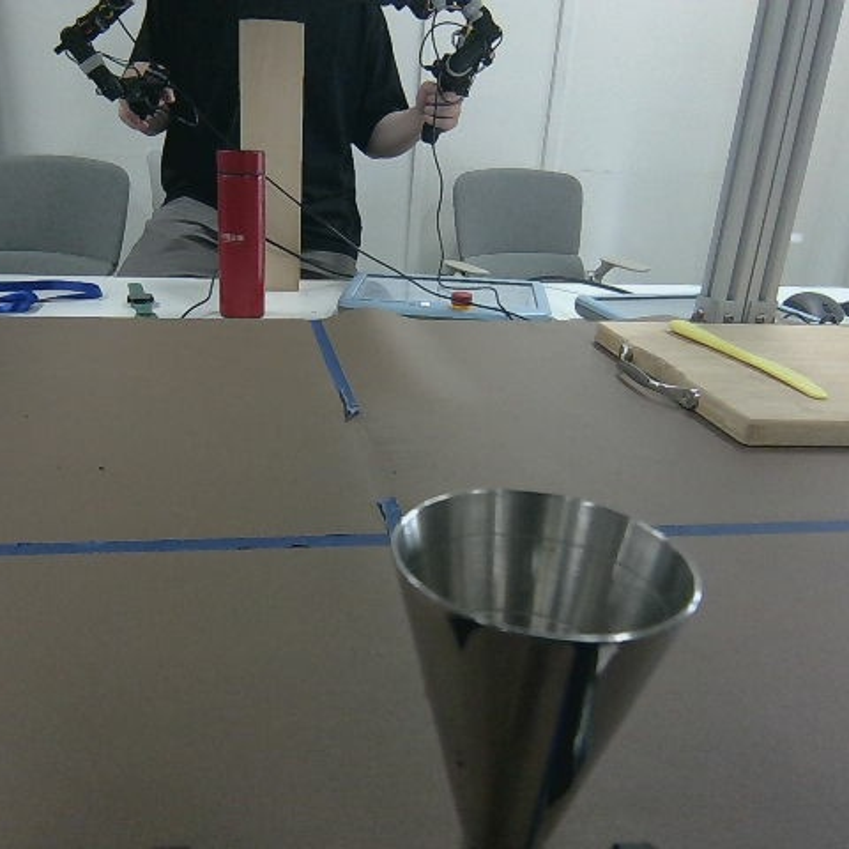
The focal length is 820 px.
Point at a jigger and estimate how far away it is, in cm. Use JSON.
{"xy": [545, 600], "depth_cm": 15.1}
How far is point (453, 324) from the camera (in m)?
0.743
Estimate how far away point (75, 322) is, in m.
0.703
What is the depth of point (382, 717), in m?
0.265
